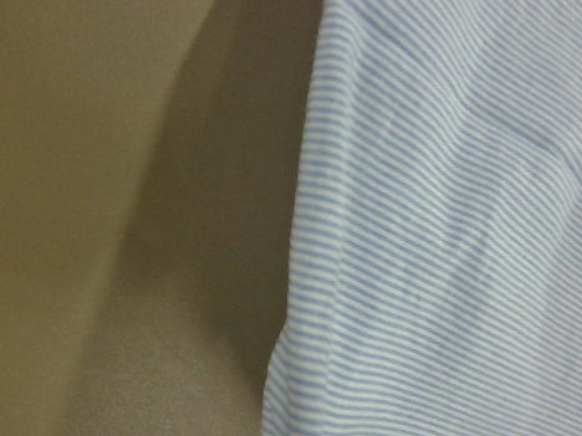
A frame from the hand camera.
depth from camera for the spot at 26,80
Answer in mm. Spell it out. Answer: One hundred fifty millimetres.
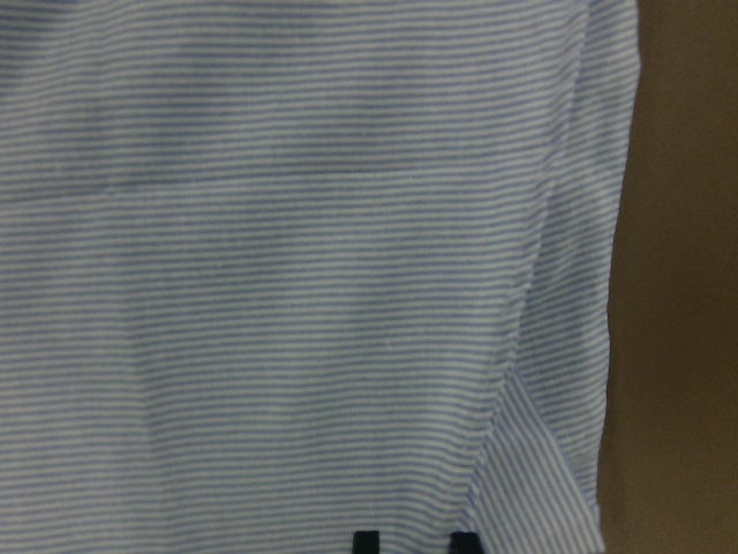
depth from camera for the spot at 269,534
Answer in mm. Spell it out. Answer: One hundred sixty-eight millimetres.
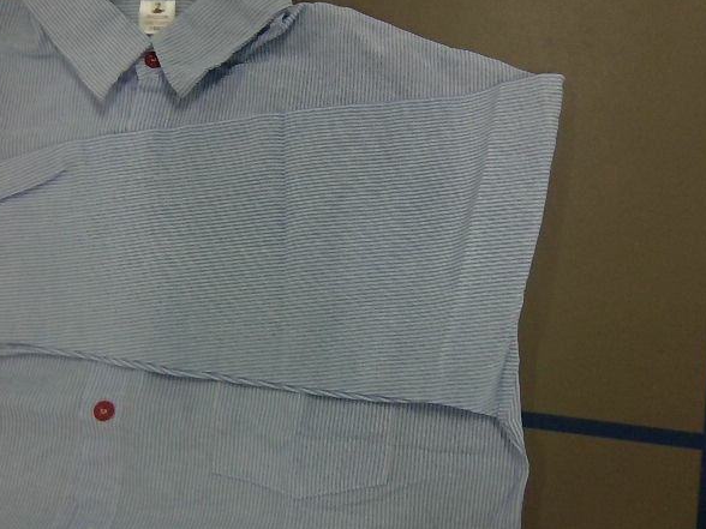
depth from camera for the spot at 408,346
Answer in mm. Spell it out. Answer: Three hundred fifty millimetres.
